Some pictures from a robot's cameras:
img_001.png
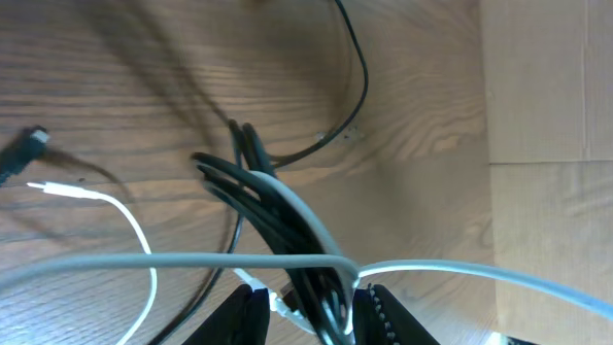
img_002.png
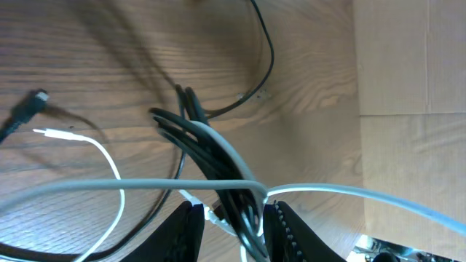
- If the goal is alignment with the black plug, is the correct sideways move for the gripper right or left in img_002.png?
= left
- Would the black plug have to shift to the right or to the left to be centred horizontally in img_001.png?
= right
